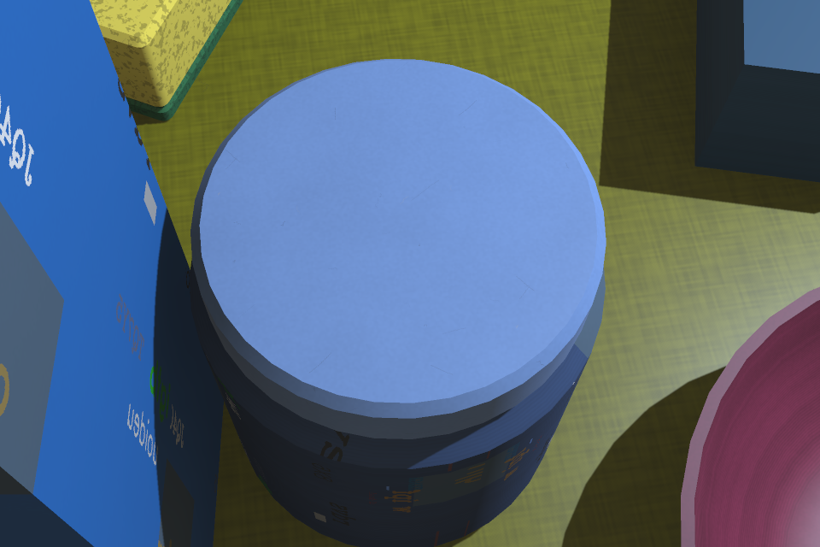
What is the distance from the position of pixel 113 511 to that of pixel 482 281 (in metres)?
0.07

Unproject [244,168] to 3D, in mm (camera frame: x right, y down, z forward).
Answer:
(-31, -20, 188)

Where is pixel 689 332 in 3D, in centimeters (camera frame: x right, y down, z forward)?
(7.8, 1.6, 27.8)

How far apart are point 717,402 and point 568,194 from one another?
0.245 feet

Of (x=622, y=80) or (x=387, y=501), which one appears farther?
(x=622, y=80)

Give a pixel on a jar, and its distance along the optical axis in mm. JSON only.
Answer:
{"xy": [396, 295], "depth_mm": 176}

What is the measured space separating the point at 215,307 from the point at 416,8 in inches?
7.29

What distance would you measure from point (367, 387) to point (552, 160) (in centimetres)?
5.8

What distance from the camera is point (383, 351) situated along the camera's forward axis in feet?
0.56

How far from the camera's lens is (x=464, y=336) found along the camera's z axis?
173 millimetres

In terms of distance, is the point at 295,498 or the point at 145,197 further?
the point at 295,498

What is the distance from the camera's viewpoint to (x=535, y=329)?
0.17 m

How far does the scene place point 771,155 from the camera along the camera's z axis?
0.29 metres

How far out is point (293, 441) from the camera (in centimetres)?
18.4

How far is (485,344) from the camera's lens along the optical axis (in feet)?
0.56

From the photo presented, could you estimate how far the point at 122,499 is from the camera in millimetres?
163

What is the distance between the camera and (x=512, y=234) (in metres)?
0.18

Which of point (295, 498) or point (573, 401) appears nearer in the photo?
point (295, 498)
